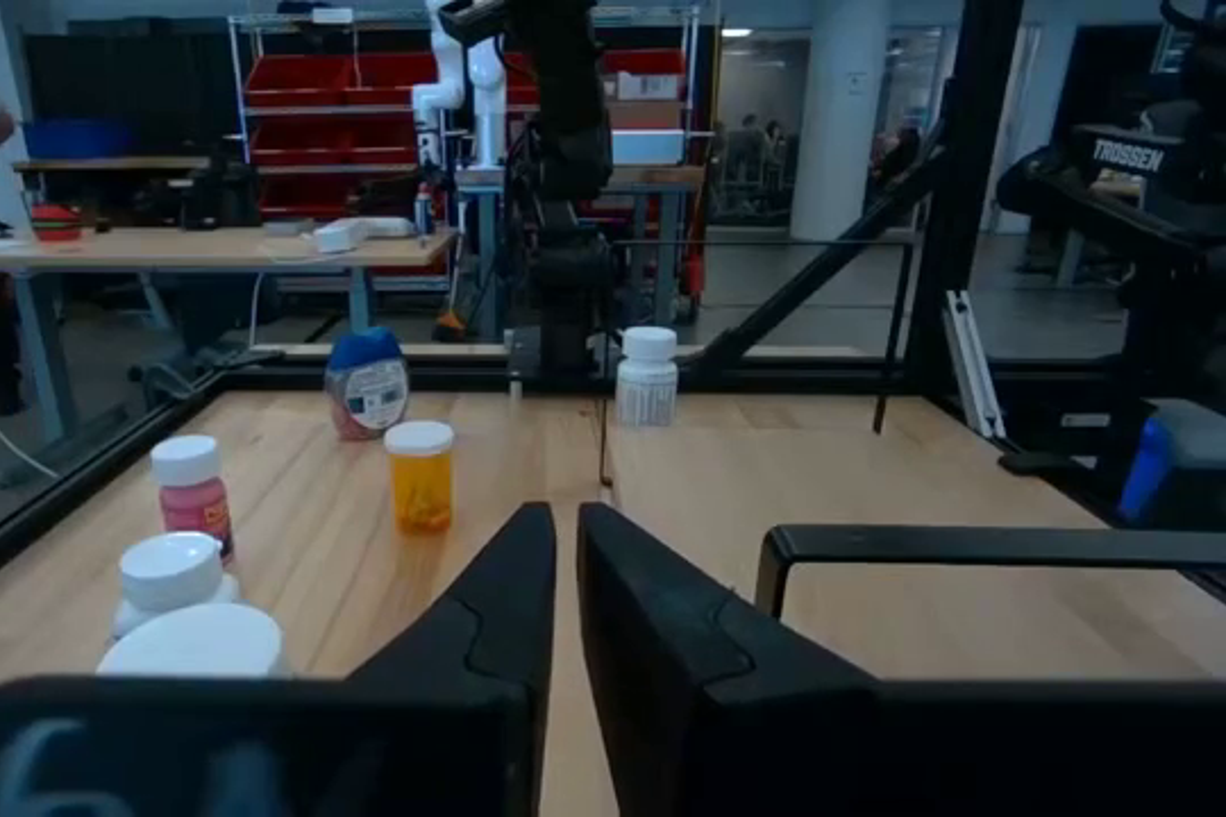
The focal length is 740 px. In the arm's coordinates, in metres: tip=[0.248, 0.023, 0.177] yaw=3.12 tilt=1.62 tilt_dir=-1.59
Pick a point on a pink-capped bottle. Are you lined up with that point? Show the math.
Pink-capped bottle: pixel (187, 486)
Spot straight below the gripper: below the image
Offset right in the image ≈ -0.205 m
Offset up in the image ≈ 0.301 m
Image right, in the arm's axes = (cos(yaw), sin(yaw)) = (cos(3.12), sin(3.12)) = (-1.000, 0.022)
Image up, in the arm's axes = (-sin(yaw), cos(yaw)) = (-0.022, -1.000)
Move = offset right × image right + offset up × image up = -0.205 × (-1.000, 0.022) + 0.301 × (-0.022, -1.000) = (0.198, -0.306) m
Goal = tip + move = (0.248, 0.023) + (0.198, -0.306) = (0.446, -0.283) m
Length of the move = √(0.198² + (-0.306)²) = 0.364 m
Lined up (within 0.02 m)? 0.364 ≥ 0.02, so no
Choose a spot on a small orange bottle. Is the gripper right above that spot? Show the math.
Small orange bottle: pixel (421, 475)
Spot straight below the gripper: below the image
Offset right in the image ≈ -0.073 m
Offset up in the image ≈ 0.348 m
Image right, in the arm's axes = (cos(yaw), sin(yaw)) = (cos(3.12), sin(3.12)) = (-1.000, 0.022)
Image up, in the arm's axes = (-sin(yaw), cos(yaw)) = (-0.022, -1.000)
Move = offset right × image right + offset up × image up = -0.073 × (-1.000, 0.022) + 0.348 × (-0.022, -1.000) = (0.065, -0.350) m
Goal = tip + move = (0.248, 0.023) + (0.065, -0.350) = (0.313, -0.327) m
Length of the move = √(0.065² + (-0.350)²) = 0.356 m
Lined up (within 0.02 m)? 0.356 ≥ 0.02, so no
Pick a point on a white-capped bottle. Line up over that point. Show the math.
White-capped bottle: pixel (173, 575)
Spot straight below the gripper: below the image
Offset right in the image ≈ -0.151 m
Offset up in the image ≈ 0.167 m
Image right, in the arm's axes = (cos(yaw), sin(yaw)) = (cos(3.12), sin(3.12)) = (-1.000, 0.022)
Image up, in the arm's axes = (-sin(yaw), cos(yaw)) = (-0.022, -1.000)
Move = offset right × image right + offset up × image up = -0.151 × (-1.000, 0.022) + 0.167 × (-0.022, -1.000) = (0.147, -0.170) m
Goal = tip + move = (0.248, 0.023) + (0.147, -0.170) = (0.395, -0.147) m
Length of the move = √(0.147² + (-0.170)²) = 0.225 m
Lined up to begin with (within 0.02 m)? 0.225 ≥ 0.02, so no
